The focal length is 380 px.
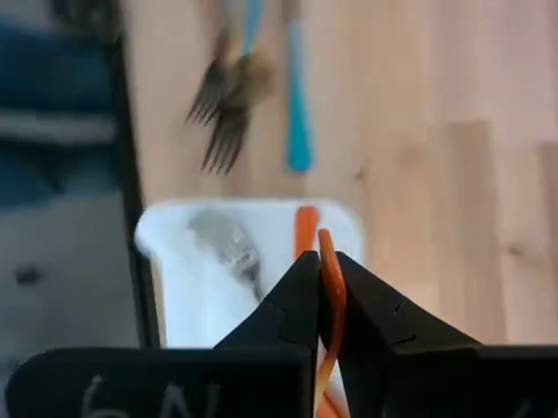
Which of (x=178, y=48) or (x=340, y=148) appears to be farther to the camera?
(x=178, y=48)

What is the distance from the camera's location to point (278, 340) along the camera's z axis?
0.195 ft

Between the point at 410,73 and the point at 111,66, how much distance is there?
0.794 ft

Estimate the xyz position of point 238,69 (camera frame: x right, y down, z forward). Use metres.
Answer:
(-0.031, -0.109, 0.296)

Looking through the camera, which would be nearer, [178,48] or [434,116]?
[434,116]

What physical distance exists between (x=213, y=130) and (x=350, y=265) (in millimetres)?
234

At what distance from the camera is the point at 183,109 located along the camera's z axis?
0.31 m

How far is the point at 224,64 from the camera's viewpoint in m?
0.30

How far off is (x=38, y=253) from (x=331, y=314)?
1.54 m

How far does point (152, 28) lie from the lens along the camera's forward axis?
313 millimetres

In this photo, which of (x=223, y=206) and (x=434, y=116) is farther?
(x=223, y=206)

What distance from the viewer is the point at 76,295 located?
4.386 ft

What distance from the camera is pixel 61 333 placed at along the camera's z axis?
137.7cm

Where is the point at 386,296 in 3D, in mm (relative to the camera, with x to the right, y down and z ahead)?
(22, 18, 76)

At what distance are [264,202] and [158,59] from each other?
148 mm

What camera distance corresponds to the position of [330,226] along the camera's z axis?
11.24 inches

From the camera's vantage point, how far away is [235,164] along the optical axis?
0.996 feet
